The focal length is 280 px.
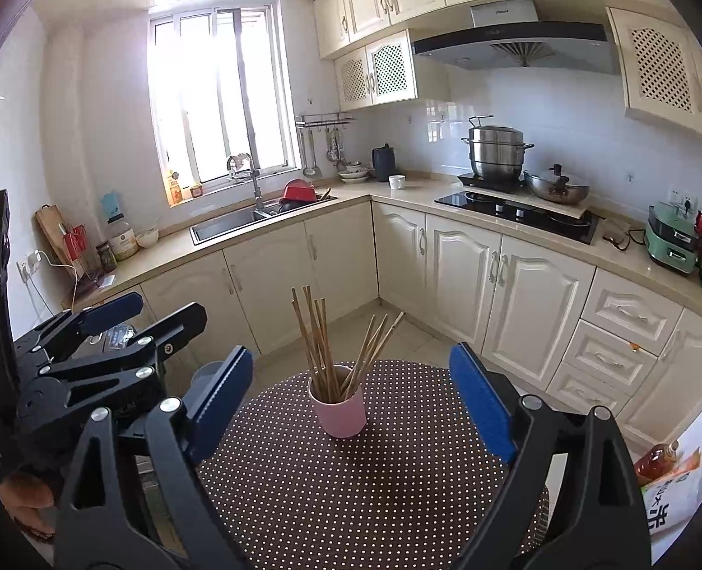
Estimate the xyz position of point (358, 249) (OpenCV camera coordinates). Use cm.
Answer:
(4.3, -21.1, 164.1)

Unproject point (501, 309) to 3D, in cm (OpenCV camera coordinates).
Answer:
(66.7, 11.4, 110.7)

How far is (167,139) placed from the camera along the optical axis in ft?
4.249

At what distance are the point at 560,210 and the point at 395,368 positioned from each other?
884 mm

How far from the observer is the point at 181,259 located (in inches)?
41.80

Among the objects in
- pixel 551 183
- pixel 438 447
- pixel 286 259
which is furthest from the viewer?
pixel 286 259

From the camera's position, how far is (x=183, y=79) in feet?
3.841

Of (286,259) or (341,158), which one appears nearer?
(286,259)

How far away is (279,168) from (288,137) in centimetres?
23.9

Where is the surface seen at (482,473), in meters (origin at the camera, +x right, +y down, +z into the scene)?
(0.206, 0.301, 0.330)

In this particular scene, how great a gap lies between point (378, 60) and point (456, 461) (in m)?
1.919

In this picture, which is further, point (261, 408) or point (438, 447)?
point (261, 408)

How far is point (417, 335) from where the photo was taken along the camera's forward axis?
1.638 m

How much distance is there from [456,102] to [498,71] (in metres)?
0.370

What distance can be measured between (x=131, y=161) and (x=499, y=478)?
198.0 centimetres

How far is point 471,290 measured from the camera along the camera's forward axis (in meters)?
1.222

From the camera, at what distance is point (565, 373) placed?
896mm

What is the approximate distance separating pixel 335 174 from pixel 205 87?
3.867 feet

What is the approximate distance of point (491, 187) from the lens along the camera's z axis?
1.092m

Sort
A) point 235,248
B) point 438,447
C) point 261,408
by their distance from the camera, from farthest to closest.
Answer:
point 235,248
point 261,408
point 438,447

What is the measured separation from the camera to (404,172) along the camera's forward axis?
197.6 centimetres

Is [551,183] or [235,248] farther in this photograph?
[235,248]

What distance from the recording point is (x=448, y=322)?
1.435 metres
